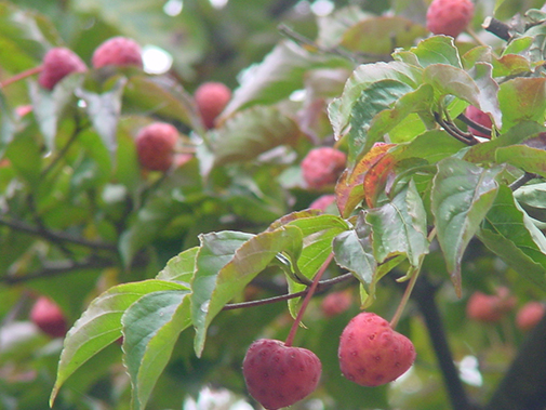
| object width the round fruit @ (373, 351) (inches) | 0.9 |
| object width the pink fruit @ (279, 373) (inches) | 0.9 |
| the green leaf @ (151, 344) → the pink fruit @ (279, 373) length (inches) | 1.9 |
